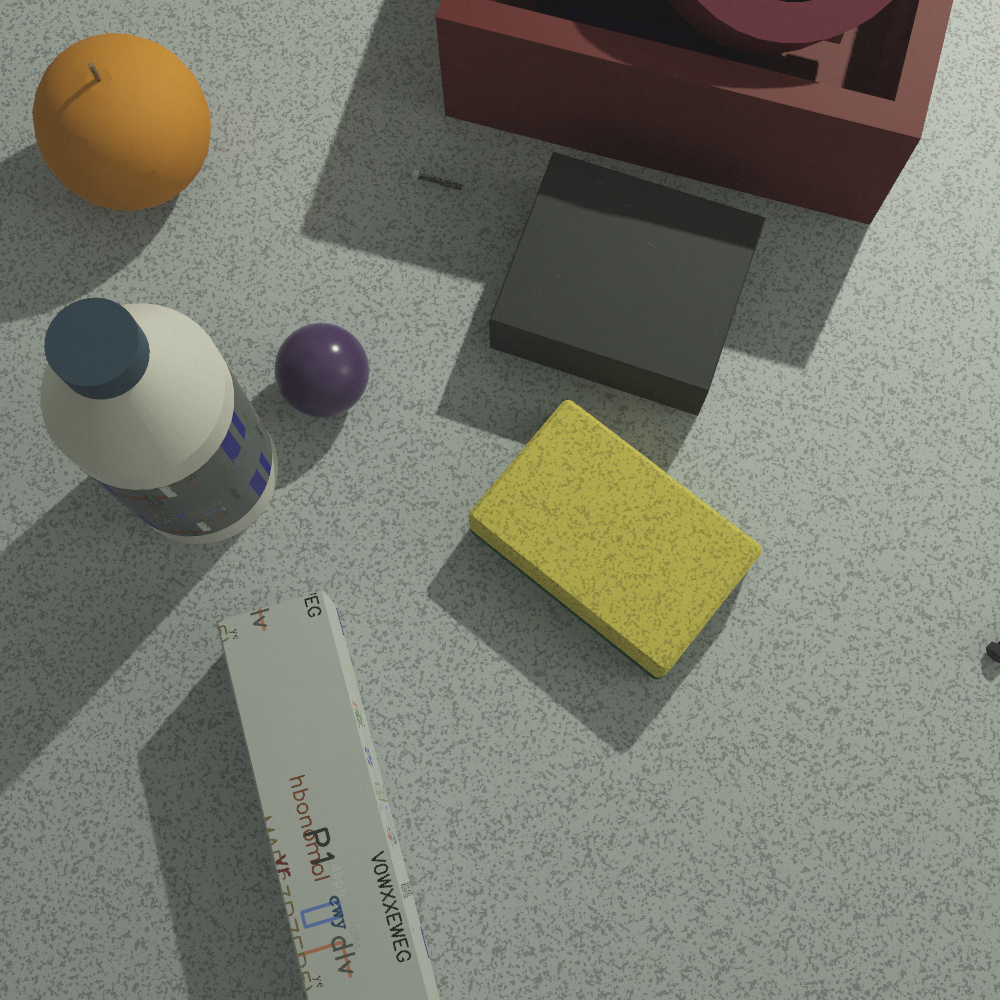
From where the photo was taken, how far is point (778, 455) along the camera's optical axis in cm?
55.5

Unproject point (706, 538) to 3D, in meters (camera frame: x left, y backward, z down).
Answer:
(-0.083, -0.520, 0.016)

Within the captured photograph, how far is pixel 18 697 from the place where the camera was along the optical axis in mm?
533

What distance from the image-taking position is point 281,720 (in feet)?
1.606

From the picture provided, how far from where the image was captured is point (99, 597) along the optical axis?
0.543 meters

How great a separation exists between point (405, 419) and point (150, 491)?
13.3 cm

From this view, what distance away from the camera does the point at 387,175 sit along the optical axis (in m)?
0.590

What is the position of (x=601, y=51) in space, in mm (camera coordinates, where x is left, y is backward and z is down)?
(-41, -520, -181)

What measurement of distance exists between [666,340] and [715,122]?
0.309 feet

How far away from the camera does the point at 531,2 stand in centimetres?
60.8

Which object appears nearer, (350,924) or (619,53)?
(350,924)

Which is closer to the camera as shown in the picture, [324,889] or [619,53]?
[324,889]

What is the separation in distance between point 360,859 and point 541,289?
0.787ft

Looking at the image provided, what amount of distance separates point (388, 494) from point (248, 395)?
0.077 m

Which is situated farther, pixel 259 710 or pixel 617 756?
pixel 617 756

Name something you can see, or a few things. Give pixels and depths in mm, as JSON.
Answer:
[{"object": "ball", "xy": [321, 370], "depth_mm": 526}, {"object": "bottle", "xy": [156, 418], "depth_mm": 433}]

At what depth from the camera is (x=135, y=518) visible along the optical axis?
1.808 ft

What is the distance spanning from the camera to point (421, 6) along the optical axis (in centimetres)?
61.2
